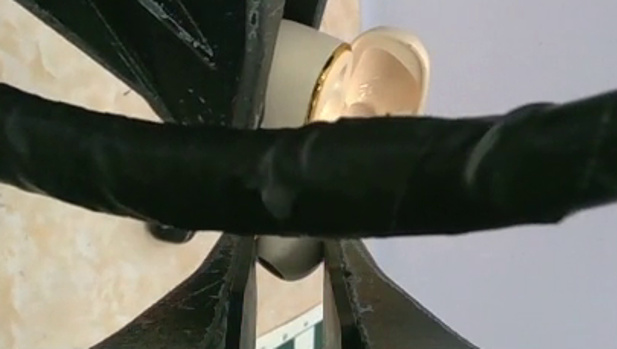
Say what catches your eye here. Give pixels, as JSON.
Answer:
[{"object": "black-taped cable", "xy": [274, 171]}]

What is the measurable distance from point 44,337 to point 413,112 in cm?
35.3

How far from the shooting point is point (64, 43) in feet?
1.342

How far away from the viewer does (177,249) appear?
51.9cm

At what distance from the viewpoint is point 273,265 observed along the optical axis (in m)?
0.142

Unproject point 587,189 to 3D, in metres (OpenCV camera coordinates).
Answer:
(0.026, 0.001, 0.061)

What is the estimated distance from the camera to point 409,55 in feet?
0.513

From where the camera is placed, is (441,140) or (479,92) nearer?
(441,140)

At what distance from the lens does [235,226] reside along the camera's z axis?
7.4 centimetres

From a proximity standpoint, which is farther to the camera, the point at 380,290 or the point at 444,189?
the point at 380,290

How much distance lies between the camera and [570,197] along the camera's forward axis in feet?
0.203

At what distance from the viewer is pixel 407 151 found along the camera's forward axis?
2.61 inches

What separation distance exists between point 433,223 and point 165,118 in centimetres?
10.1

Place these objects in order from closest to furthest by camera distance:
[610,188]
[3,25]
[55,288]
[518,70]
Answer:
[610,188]
[3,25]
[55,288]
[518,70]

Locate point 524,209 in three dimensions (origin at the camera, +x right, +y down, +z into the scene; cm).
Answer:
(2.1, 0.3, 6.4)

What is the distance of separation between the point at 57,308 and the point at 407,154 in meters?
0.418

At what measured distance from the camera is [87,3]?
136 mm

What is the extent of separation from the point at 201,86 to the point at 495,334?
70.0 cm
